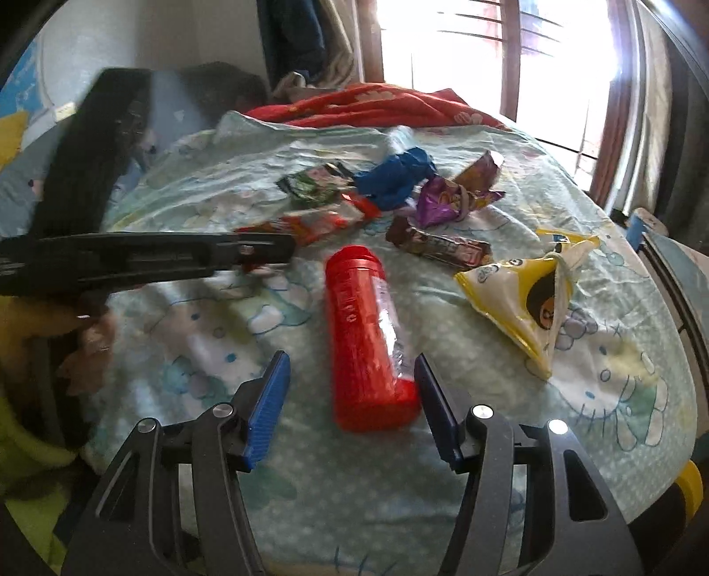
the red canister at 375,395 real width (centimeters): 3
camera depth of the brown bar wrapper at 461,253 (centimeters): 16
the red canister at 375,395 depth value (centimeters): 9
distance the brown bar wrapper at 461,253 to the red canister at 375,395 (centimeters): 11
